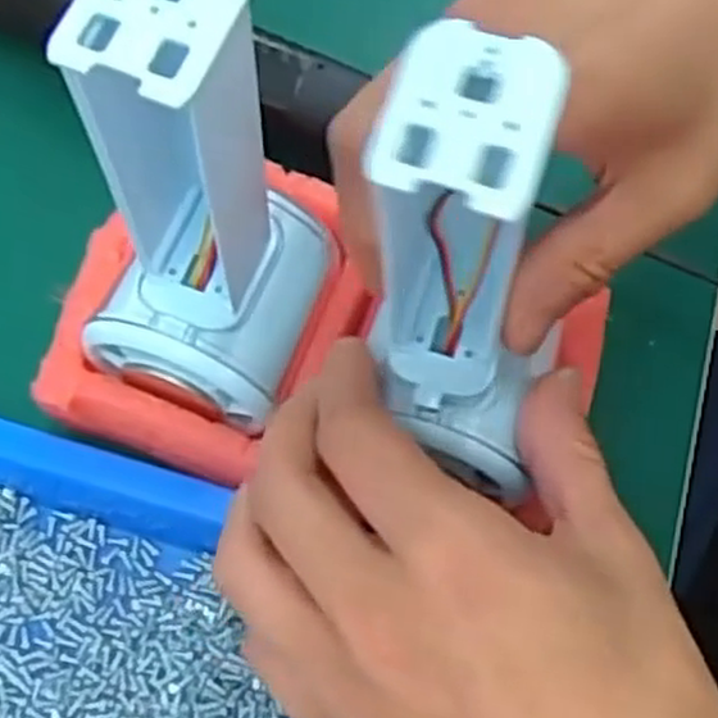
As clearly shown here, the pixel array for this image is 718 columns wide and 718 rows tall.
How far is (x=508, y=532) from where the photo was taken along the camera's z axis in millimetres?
196

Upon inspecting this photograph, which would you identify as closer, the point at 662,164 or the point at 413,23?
the point at 662,164

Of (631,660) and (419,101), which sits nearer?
(419,101)

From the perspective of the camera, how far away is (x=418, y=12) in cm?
41.8

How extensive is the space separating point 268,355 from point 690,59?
0.124 m

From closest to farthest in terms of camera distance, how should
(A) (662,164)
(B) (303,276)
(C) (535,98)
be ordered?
1. (C) (535,98)
2. (A) (662,164)
3. (B) (303,276)

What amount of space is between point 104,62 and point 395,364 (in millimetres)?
109

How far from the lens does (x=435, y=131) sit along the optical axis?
151 mm

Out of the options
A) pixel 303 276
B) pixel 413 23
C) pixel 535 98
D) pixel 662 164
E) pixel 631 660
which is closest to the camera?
pixel 535 98

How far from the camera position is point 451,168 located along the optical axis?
0.488 feet

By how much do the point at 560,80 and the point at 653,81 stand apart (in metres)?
0.054

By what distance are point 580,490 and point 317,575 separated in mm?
65

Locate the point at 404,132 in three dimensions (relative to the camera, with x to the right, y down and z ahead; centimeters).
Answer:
(0.7, -3.6, 15.1)

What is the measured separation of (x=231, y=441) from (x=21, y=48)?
17.1 centimetres

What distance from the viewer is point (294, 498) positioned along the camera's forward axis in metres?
0.217

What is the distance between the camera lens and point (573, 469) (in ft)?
0.747

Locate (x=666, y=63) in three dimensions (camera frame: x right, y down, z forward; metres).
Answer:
(0.063, -0.061, 0.196)

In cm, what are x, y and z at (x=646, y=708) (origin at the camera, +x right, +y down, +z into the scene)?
(5.5, 6.7, 18.4)

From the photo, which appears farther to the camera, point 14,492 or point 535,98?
point 14,492

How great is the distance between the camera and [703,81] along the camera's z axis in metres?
0.200

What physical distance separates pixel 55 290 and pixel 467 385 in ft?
0.508

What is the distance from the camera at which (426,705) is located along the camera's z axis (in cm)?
19.1

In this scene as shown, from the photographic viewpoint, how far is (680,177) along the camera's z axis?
211mm
